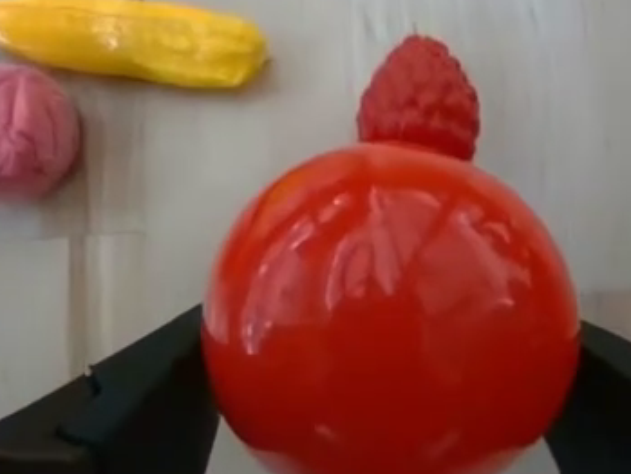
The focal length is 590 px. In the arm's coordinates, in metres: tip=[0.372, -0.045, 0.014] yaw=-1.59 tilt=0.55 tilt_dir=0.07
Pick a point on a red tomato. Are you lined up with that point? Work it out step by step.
Red tomato: pixel (391, 308)
Going straight down, the gripper lands at: (375, 326)
Offset right in the picture ≈ 0.001 m
Offset up in the picture ≈ 0.000 m
Picture right, in the arm's axes = (cos(yaw), sin(yaw)) = (cos(-1.59), sin(-1.59)) = (-0.019, -1.000)
Picture up, in the arm's axes = (-sin(yaw), cos(yaw)) = (1.000, -0.019)
Move = offset right · picture right + offset up · picture up = 0.001 · (-0.019, -1.000) + 0.000 · (1.000, -0.019) = (0.000, -0.001) m
Target = tip + move = (0.372, -0.045) + (0.000, -0.001) = (0.372, -0.046) m
Distance to move = √(0.000² + (-0.001)²) = 0.001 m
Lined up (within 0.02 m)? 0.001 < 0.02, so yes
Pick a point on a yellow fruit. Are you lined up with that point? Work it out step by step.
Yellow fruit: pixel (169, 44)
Going straight down, the gripper lands at: (375, 326)
Offset right in the picture ≈ -0.039 m
Offset up in the picture ≈ 0.055 m
Picture right, in the arm's axes = (cos(yaw), sin(yaw)) = (cos(-1.59), sin(-1.59)) = (-0.019, -1.000)
Picture up, in the arm's axes = (-sin(yaw), cos(yaw)) = (1.000, -0.019)
Move = offset right · picture right + offset up · picture up = -0.039 · (-0.019, -1.000) + 0.055 · (1.000, -0.019) = (0.056, 0.038) m
Target = tip + move = (0.372, -0.045) + (0.056, 0.038) = (0.428, -0.007) m
Distance to move = √(0.056² + 0.038²) = 0.068 m
Lined up (within 0.02 m)? 0.068 ≥ 0.02, so no
